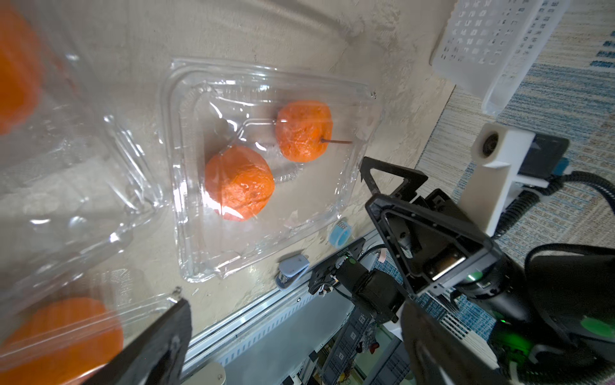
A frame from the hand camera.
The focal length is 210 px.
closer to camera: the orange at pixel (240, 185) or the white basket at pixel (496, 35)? The closer one is the orange.
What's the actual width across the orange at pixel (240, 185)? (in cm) Looks like 4.9 cm.
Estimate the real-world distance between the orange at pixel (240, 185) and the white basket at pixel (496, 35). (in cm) Just about 37.6 cm.
